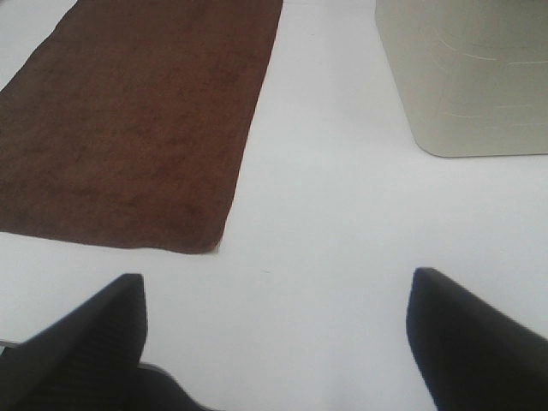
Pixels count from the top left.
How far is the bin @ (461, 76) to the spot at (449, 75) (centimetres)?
1.3 centimetres

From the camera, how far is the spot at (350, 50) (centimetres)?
59.9 centimetres or so.

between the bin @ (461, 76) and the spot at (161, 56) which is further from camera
Farther: the spot at (161, 56)

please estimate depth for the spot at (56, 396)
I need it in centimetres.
Roughly 7.3 centimetres from the viewpoint.

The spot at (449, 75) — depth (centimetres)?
It's 38.6 centimetres away.

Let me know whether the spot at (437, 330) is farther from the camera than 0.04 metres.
Yes

